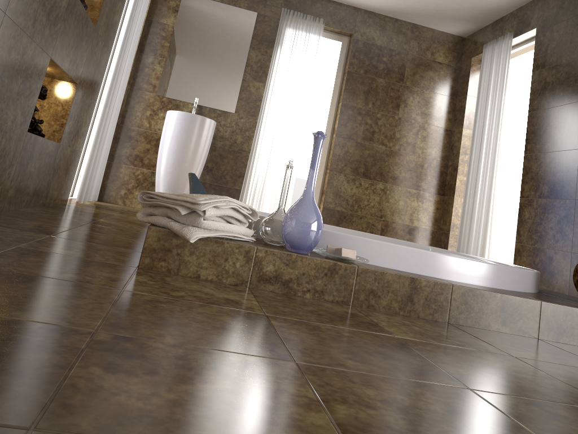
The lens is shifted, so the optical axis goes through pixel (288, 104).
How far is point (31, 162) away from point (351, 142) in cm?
325

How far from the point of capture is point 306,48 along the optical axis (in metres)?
5.03

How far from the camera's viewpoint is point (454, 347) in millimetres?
1224

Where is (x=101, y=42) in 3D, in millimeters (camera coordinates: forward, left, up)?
(3152, 1209, 404)

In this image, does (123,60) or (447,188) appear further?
(447,188)

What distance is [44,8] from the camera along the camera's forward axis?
2.06 metres

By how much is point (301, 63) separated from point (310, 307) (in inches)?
148

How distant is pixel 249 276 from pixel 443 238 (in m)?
3.90

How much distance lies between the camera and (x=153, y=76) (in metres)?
4.71

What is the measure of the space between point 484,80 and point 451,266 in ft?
11.2

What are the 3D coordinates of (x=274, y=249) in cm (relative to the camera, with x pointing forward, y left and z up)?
(152, 4, -45)

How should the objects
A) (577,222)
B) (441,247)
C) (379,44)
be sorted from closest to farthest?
(577,222)
(441,247)
(379,44)

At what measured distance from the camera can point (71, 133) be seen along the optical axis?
2.96 meters

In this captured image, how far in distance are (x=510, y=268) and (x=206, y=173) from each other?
10.6ft

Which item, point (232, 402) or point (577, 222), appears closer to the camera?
point (232, 402)

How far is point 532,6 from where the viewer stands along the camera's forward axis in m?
4.37

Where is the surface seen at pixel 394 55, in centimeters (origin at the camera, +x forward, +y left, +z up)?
(526, -113, 53)

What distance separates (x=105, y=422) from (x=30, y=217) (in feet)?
6.08

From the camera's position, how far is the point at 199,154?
14.1 feet

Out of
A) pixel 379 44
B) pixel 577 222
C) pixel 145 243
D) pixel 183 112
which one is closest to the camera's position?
pixel 145 243

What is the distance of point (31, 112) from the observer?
2.19 m

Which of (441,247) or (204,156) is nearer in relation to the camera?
(204,156)

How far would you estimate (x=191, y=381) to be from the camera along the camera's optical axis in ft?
2.16
